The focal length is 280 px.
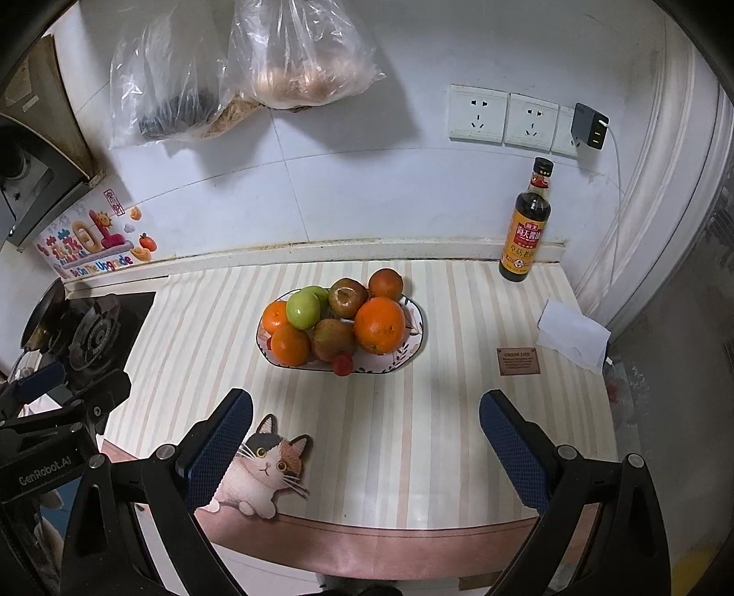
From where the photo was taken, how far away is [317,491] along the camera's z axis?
0.325 metres

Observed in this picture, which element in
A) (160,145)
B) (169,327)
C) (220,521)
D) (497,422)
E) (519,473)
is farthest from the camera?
(169,327)

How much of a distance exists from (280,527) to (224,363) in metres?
0.295

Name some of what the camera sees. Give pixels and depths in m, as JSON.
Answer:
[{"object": "dark sauce bottle", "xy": [525, 229], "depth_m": 0.401}, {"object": "small brown label", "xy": [518, 361], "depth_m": 0.404}, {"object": "green apple", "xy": [303, 310], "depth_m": 0.397}, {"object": "wall sockets", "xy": [504, 120], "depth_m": 0.308}, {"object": "patterned oval plate", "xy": [415, 341], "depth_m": 0.422}]

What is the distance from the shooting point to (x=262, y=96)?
23.0cm

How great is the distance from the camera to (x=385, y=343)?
1.277 ft

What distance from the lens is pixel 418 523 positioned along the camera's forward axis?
11.29 inches

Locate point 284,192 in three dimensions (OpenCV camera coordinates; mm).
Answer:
(-143, -212, 458)

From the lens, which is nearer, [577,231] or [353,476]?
[353,476]

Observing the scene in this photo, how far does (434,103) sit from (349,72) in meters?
0.152

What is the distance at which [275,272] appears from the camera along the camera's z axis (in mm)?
576

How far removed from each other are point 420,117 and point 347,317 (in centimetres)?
32.6

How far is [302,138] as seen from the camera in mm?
371

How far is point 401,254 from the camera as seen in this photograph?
0.550m

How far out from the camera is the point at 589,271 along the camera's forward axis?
1.465 feet

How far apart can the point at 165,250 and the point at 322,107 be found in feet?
1.734

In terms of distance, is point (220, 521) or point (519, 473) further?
point (220, 521)

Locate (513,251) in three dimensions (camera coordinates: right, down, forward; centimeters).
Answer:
(26.4, -10.7, 45.0)
